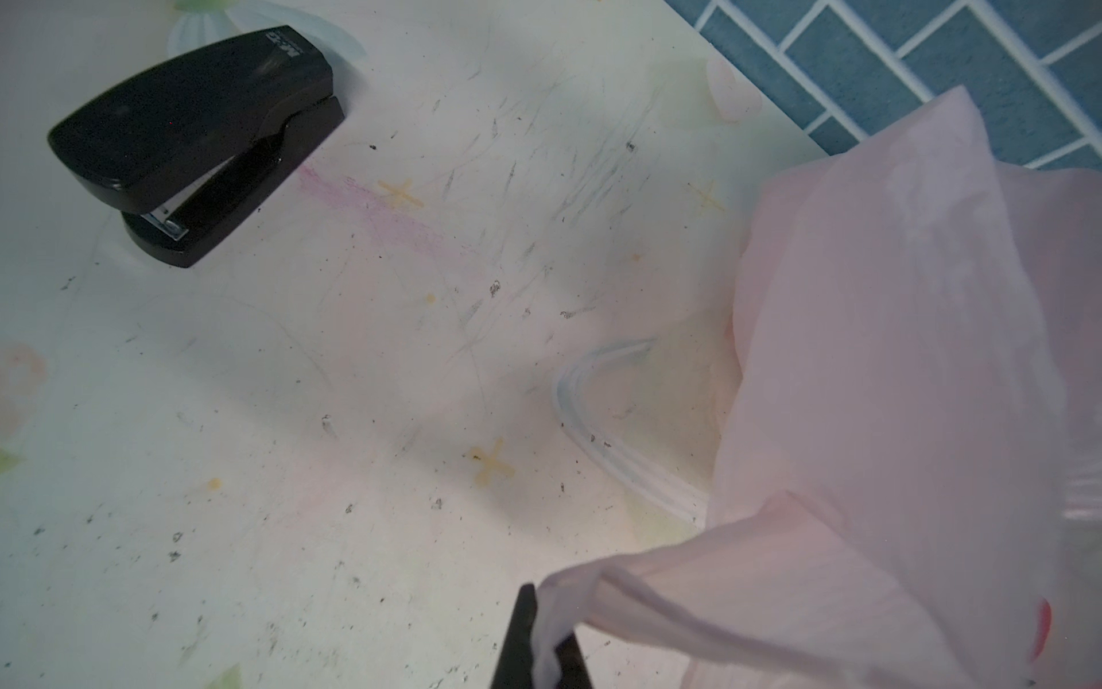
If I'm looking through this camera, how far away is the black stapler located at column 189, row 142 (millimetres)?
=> The depth is 137mm.
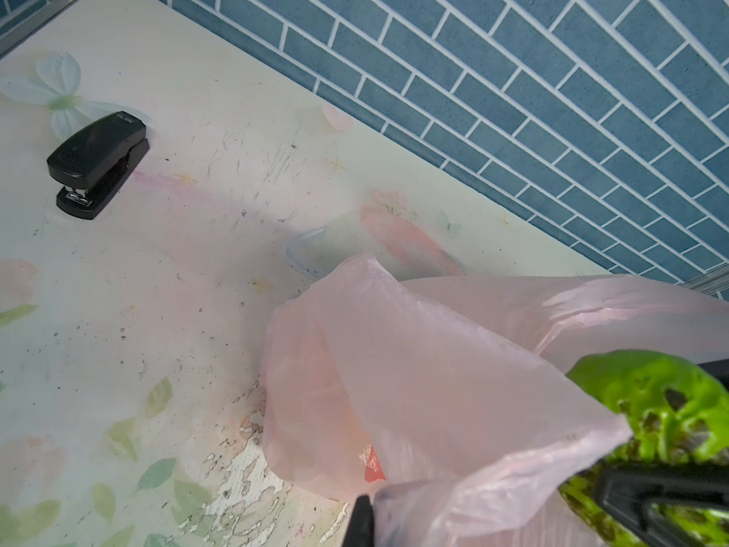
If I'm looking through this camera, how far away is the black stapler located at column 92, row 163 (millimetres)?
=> The depth is 287mm.
